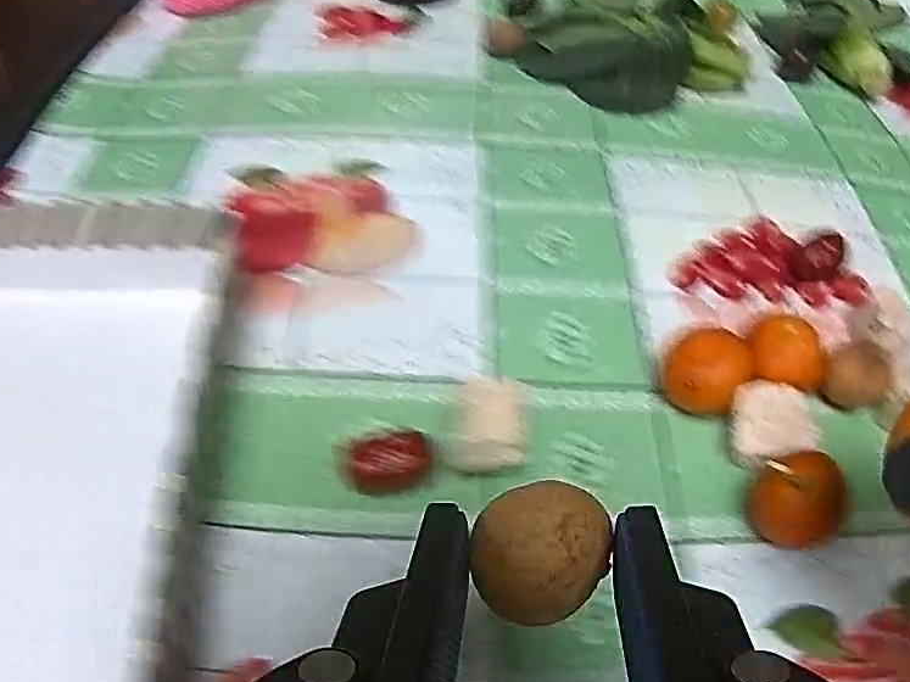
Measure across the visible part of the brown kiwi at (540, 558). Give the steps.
Real span ≈ 2.4 cm
Opposite edges: (540, 481), (540, 626)
Apparent span = 626 - 481 = 145 px
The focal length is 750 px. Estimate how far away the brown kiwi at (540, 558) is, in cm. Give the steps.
Distance = focal length * real span / apparent span = 750 * 2.4 / 145 = 12.4 cm
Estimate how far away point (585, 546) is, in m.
0.117
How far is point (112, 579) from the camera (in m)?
0.180
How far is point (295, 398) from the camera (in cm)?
24.2
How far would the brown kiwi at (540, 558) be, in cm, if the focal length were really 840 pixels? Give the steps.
Distance = focal length * real span / apparent span = 840 * 2.4 / 145 = 13.9 cm
